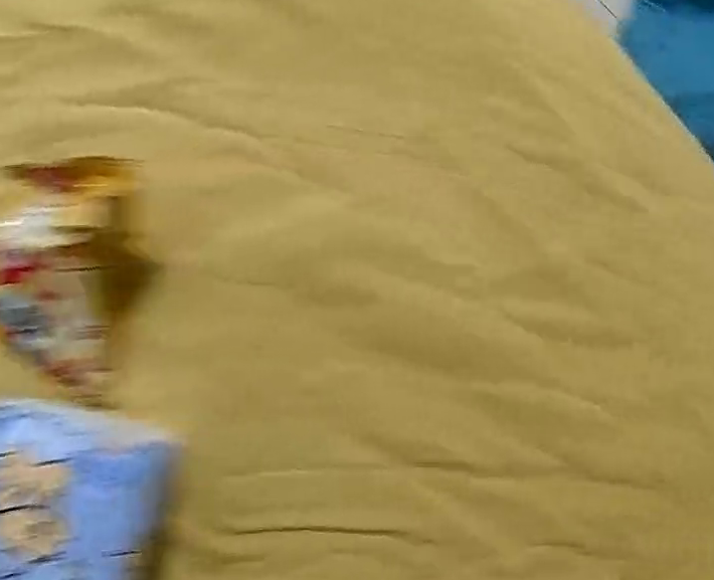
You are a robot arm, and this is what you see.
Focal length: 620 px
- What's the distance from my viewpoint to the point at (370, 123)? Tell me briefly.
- Looks like 24.1 centimeters.
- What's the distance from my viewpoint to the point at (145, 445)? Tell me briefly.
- Looks like 18.7 centimeters.
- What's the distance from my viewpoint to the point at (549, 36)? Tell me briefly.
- Looks like 25.1 centimeters.
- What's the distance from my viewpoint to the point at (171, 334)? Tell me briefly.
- Looks like 22.0 centimeters.
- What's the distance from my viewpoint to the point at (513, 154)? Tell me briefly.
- Looks like 23.3 centimeters.
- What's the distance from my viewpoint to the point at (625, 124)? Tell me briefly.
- Looks like 24.0 centimeters.
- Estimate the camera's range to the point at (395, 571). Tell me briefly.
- Approximately 19.5 centimeters.
